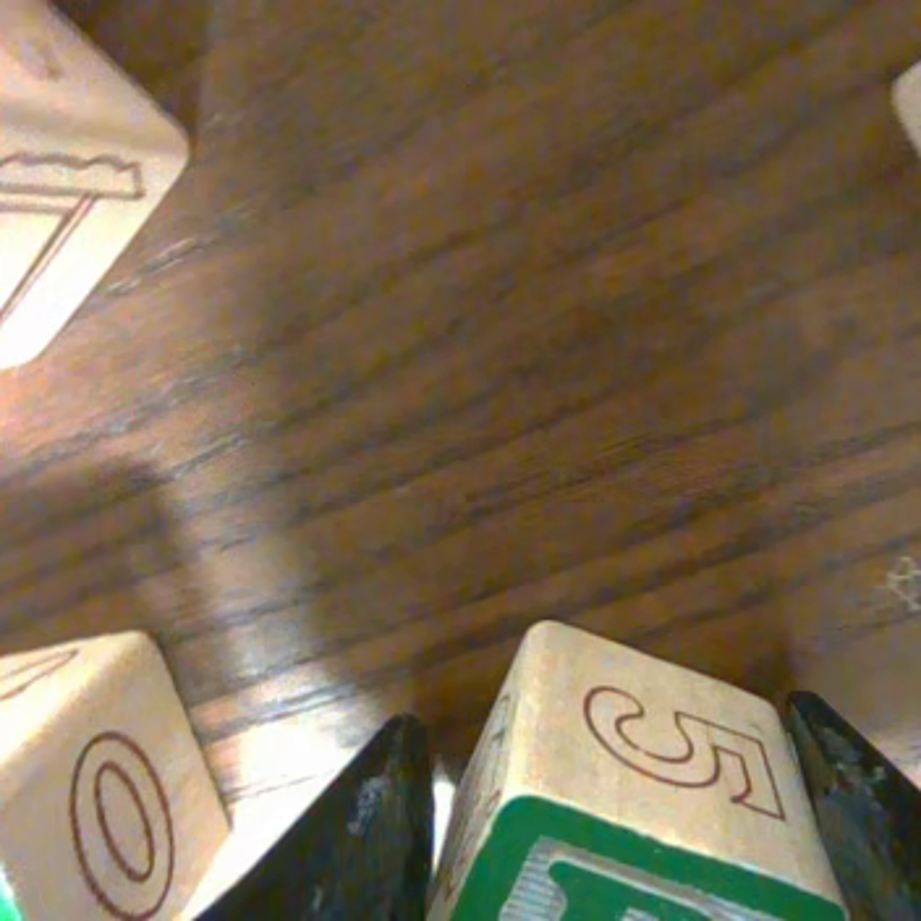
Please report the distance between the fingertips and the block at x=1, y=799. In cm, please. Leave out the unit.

5.5

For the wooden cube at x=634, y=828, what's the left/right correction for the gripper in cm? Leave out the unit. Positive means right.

+0.4

